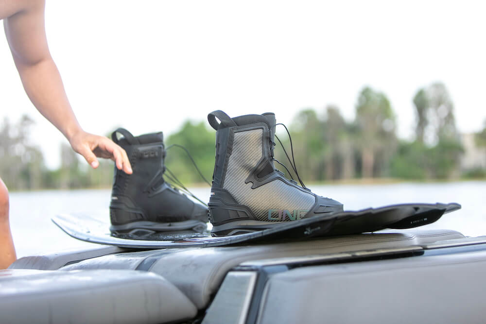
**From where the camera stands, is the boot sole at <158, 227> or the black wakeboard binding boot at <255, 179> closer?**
black wakeboard binding boot

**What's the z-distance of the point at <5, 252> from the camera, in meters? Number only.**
1.53

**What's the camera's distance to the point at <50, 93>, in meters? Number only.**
1.45

